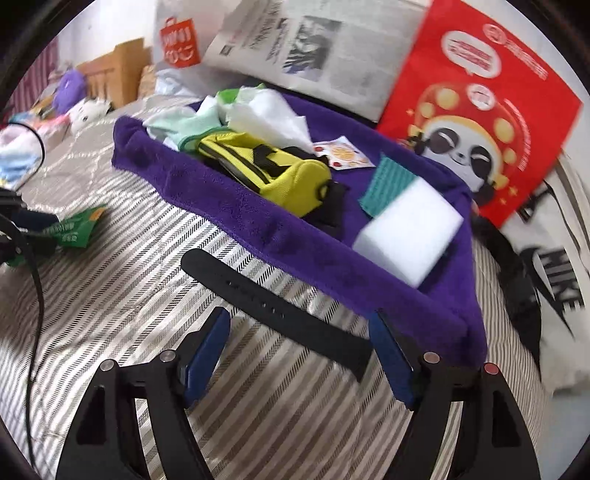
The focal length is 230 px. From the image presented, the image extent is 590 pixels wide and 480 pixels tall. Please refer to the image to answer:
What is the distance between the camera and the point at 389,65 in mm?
193

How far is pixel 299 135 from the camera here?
0.216 m

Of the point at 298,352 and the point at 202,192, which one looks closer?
the point at 298,352

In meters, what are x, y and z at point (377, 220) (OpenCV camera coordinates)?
(0.051, -0.020, 0.142)

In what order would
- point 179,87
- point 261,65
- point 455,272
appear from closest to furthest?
point 455,272
point 261,65
point 179,87

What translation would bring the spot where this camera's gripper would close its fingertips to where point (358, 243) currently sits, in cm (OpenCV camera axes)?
(3.8, -4.2, 1.6)

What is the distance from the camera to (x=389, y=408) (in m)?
0.106

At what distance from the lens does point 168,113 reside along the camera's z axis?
0.519 ft

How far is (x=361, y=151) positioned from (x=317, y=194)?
14.6 cm

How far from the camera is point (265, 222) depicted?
0.132m

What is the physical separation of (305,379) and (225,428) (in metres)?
0.052

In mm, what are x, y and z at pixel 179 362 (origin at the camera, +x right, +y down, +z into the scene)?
(-44, 40, 67)

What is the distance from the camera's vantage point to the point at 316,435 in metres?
0.092

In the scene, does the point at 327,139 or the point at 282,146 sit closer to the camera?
the point at 282,146

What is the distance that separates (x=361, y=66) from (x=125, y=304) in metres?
0.342

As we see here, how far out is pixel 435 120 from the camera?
0.206 m

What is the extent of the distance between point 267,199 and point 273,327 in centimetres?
7.4

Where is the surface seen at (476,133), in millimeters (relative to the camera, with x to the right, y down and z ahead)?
(212, -141, 181)

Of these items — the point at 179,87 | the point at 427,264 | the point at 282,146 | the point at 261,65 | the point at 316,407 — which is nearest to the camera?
the point at 316,407

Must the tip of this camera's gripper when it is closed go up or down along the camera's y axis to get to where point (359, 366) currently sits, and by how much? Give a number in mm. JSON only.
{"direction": "down", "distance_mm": 32}

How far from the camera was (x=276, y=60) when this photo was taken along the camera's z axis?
240 millimetres

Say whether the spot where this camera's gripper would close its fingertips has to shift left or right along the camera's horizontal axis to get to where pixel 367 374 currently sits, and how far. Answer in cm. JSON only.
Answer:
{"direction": "right", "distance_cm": 4.0}

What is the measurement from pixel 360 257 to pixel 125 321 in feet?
0.477

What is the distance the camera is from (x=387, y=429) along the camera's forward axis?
0.097 metres

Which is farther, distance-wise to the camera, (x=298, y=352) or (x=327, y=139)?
(x=327, y=139)

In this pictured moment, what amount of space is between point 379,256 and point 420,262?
2.8 cm

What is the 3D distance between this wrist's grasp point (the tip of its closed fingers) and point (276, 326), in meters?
0.017
